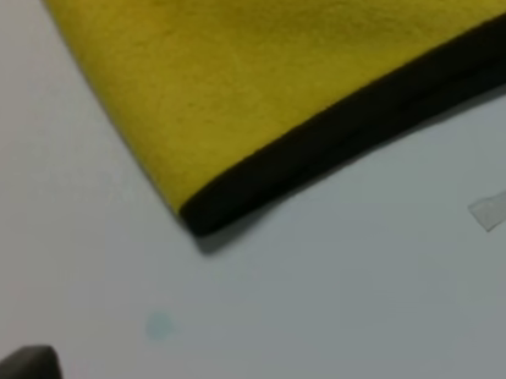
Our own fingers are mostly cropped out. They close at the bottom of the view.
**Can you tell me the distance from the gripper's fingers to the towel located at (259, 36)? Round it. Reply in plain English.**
approx 12cm

